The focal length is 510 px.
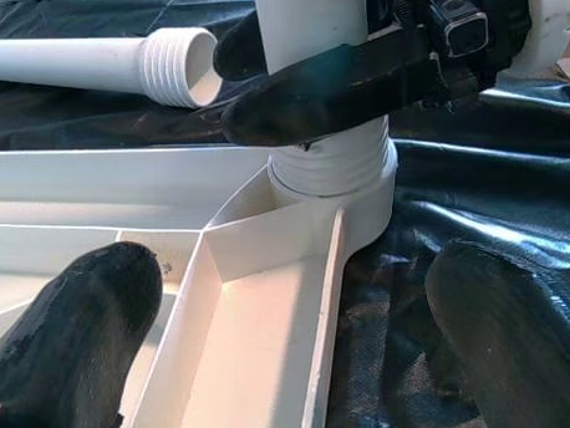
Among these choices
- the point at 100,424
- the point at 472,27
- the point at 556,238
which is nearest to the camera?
the point at 100,424

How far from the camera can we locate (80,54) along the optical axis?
338 millimetres

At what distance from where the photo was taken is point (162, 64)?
1.016ft

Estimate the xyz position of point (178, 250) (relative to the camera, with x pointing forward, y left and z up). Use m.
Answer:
(0.201, 0.043, -0.015)

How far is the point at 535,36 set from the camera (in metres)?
0.16

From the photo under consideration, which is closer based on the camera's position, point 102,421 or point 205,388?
point 102,421

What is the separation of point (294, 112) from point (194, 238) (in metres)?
0.06

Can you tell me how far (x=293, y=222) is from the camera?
20.2cm

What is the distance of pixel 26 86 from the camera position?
0.37m

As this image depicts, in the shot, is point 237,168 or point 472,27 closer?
point 472,27

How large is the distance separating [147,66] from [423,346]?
0.764ft

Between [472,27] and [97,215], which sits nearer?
[472,27]

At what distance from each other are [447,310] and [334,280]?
0.09m

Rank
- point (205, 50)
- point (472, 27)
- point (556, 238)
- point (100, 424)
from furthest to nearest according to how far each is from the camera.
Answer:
point (205, 50) → point (556, 238) → point (472, 27) → point (100, 424)

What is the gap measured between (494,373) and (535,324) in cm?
1.5

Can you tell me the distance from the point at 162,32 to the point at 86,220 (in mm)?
137

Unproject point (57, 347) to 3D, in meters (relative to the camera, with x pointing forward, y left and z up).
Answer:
(0.064, 0.029, -0.017)

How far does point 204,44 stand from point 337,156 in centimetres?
15.5

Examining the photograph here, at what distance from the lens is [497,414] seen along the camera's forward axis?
84 mm

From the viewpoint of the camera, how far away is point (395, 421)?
171 millimetres

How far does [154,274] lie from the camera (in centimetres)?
9.9

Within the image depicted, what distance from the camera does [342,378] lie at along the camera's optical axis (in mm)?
184

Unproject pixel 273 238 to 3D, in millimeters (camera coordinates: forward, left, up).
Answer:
(204, 5, -10)
